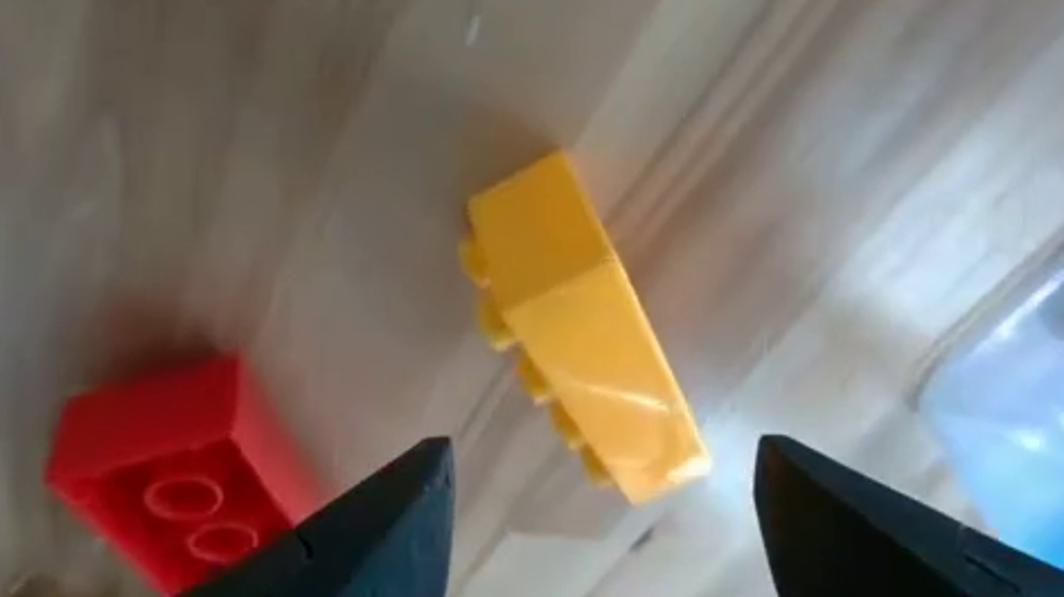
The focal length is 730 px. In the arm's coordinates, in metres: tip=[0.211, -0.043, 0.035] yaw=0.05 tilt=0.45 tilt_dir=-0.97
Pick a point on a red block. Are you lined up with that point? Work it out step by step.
Red block: pixel (170, 478)
Where the gripper would land: (577, 375)
Gap right in the image ≈ -0.072 m
Gap up in the image ≈ -0.016 m
Image right, in the arm's axes = (cos(yaw), sin(yaw)) = (cos(0.05), sin(0.05)) = (0.999, 0.050)
Image up, in the arm's axes = (-sin(yaw), cos(yaw)) = (-0.050, 0.999)
Move = gap right × image right + gap up × image up = -0.072 × (0.999, 0.050) + (-0.016) × (-0.050, 0.999) = (-0.071, -0.020) m
New position = tip + move = (0.211, -0.043) + (-0.071, -0.020) = (0.140, -0.063) m
Distance to move = √((-0.071)² + (-0.020)²) = 0.074 m
Lined up (within 0.02 m)? 0.074 ≥ 0.02, so no
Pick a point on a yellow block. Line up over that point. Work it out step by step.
Yellow block: pixel (587, 350)
Where the gripper would land: (577, 375)
Gap right in the image ≈ 0.001 m
Gap up in the image ≈ 0.005 m
Image right, in the arm's axes = (cos(yaw), sin(yaw)) = (cos(0.05), sin(0.05)) = (0.999, 0.050)
Image up, in the arm's axes = (-sin(yaw), cos(yaw)) = (-0.050, 0.999)
Move = gap right × image right + gap up × image up = 0.001 × (0.999, 0.050) + 0.005 × (-0.050, 0.999) = (0.001, 0.005) m
New position = tip + move = (0.211, -0.043) + (0.001, 0.005) = (0.212, -0.038) m
Distance to move = √(0.001² + 0.005²) = 0.005 m
Lined up to begin with (within 0.02 m)? 0.005 < 0.02, so yes
